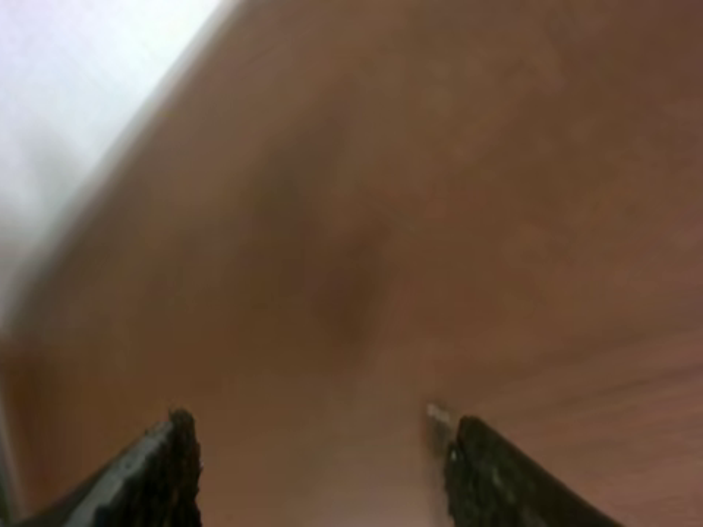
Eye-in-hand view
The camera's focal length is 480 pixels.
- What's the camera's distance to the spot at pixel 242,90?
- approx. 42.9 centimetres
- Compare the depth of the spot at pixel 631,297 and the spot at pixel 481,284. Which is farther?
- the spot at pixel 481,284
- How far away from the viewer does the spot at pixel 538,281 sit?
- approx. 25.7 centimetres
